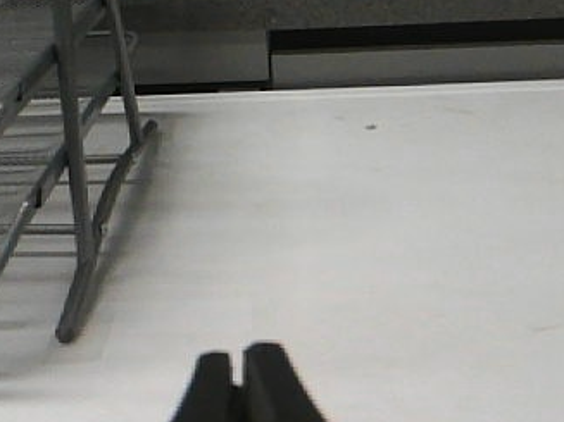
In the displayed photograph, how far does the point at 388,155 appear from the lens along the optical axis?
2.054 ft

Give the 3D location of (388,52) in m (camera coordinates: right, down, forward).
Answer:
(0.093, -0.138, 0.741)

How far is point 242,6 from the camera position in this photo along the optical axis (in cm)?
71.6

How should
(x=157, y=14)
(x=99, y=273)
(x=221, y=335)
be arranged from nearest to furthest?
(x=221, y=335), (x=99, y=273), (x=157, y=14)

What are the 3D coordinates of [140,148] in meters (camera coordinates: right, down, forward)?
(-0.105, -0.046, 0.626)

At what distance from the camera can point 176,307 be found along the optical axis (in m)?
0.467

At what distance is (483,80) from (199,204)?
1.017ft

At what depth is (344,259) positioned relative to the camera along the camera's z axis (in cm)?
50.6

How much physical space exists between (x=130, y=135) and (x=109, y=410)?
0.277 metres

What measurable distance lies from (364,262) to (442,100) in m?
0.257

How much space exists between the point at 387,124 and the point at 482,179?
0.110 metres

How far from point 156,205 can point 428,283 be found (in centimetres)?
19.5

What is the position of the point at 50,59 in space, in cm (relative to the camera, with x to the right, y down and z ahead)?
(-12.4, -8.1, 44.8)

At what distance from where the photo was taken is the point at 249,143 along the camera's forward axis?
653 mm

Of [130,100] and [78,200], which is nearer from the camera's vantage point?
[78,200]

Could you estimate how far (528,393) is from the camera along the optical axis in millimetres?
399

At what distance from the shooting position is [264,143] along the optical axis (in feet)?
2.140

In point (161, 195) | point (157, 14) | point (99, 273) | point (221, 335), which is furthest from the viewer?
point (157, 14)

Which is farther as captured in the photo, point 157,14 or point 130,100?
point 157,14

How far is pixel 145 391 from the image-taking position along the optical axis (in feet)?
1.340

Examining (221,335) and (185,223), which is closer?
(221,335)

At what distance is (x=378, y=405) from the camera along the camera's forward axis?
39.6 cm
